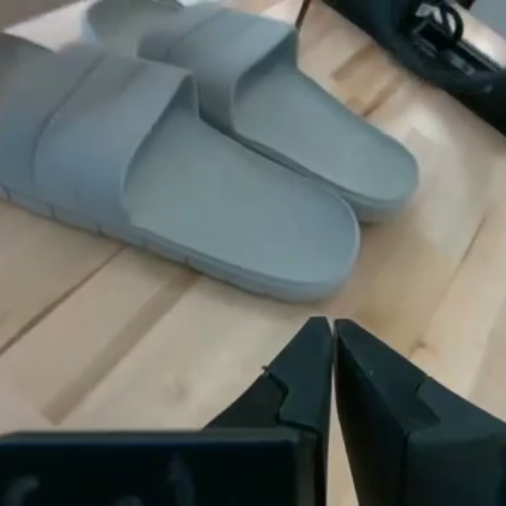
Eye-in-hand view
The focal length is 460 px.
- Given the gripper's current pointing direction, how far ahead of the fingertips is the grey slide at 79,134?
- Approx. 156 mm.
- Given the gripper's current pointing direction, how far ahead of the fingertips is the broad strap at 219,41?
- Approx. 233 mm.
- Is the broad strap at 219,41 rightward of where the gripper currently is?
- No
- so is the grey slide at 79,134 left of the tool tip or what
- Yes
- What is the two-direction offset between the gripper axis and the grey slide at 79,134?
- Left 125 mm, up 35 mm.
